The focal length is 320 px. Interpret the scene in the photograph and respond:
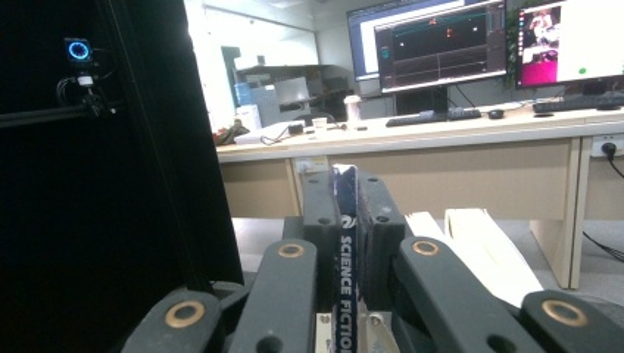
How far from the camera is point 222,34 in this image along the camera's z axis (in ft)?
13.88

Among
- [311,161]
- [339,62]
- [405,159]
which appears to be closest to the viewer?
[405,159]

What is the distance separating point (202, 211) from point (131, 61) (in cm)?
66.5

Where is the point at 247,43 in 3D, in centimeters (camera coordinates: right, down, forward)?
(-91.0, -190.9, 454.3)

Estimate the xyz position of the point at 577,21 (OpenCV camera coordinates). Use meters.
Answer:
(1.110, -0.653, 1.329)

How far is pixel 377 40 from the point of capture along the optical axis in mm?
1653

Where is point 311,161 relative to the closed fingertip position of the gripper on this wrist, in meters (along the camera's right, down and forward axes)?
(-0.012, -0.086, 1.449)

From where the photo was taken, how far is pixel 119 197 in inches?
50.32

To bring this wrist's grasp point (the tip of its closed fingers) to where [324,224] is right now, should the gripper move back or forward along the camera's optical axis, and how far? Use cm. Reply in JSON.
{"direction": "back", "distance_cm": 3.2}

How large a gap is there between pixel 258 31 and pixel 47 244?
4.26m

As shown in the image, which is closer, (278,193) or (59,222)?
(59,222)

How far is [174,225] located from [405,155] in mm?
1069

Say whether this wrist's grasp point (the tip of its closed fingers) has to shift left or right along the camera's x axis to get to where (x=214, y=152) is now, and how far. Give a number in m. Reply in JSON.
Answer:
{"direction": "left", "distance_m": 0.420}

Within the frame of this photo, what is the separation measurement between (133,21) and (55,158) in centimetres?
58.9

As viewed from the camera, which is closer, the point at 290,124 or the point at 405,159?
the point at 405,159

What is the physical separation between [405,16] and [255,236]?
5.776 feet

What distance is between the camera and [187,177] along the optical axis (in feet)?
4.57

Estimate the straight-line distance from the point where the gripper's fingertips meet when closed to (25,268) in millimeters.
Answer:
1302

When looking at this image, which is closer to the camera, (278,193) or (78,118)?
(78,118)

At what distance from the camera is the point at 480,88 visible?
1.73 meters

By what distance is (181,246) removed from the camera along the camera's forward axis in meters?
1.45

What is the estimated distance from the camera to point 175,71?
1.26 m

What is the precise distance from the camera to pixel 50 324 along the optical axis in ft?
3.48

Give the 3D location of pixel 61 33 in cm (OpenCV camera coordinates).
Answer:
(-88.0, -50.7, 111.5)

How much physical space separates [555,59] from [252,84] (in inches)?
151.10

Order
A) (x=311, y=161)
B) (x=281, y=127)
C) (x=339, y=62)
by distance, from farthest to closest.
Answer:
(x=339, y=62) → (x=281, y=127) → (x=311, y=161)

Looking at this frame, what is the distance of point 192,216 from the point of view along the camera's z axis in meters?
1.45
